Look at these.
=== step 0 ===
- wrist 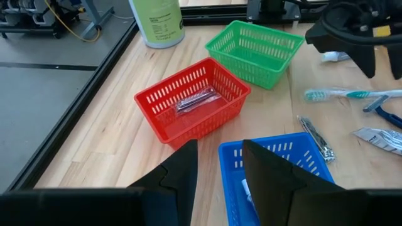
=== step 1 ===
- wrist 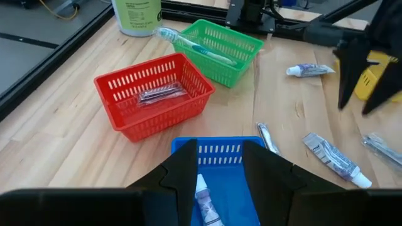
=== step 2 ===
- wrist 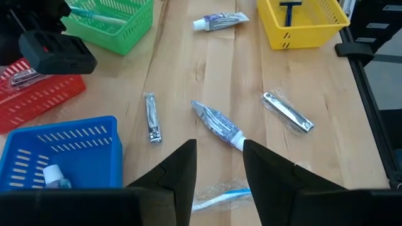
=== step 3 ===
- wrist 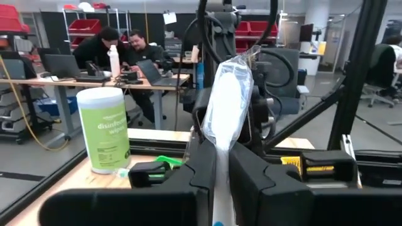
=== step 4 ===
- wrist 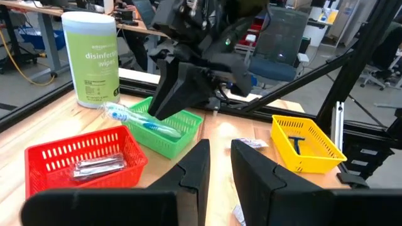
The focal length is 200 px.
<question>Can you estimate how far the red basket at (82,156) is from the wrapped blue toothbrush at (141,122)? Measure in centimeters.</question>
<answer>~12.0 cm.</answer>
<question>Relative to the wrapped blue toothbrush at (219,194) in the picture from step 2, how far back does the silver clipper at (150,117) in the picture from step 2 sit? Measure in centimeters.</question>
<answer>~3.7 cm.</answer>
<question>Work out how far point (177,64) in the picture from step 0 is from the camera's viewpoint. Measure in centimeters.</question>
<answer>~45.5 cm.</answer>
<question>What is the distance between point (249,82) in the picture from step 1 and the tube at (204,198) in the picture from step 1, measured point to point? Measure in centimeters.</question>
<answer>~25.3 cm.</answer>
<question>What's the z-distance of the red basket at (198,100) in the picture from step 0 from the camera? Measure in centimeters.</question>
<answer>~36.3 cm.</answer>
